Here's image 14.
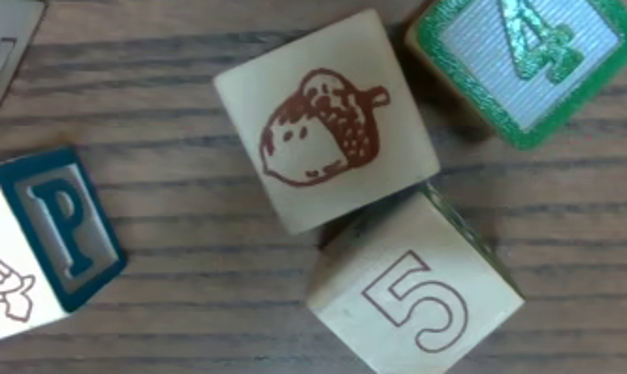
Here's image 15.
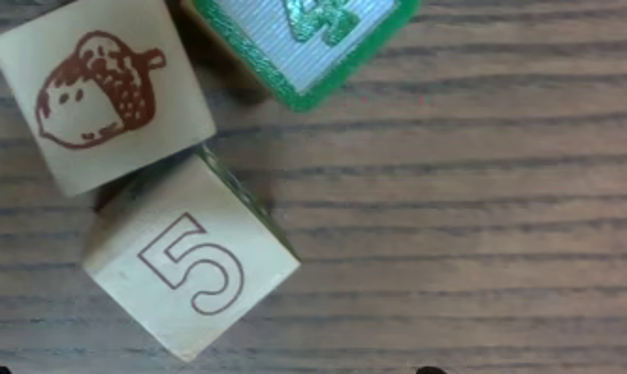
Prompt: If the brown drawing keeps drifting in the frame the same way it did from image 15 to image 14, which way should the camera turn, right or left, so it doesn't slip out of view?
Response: right

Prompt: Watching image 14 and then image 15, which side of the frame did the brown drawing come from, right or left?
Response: right

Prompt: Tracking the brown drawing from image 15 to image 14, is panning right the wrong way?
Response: no

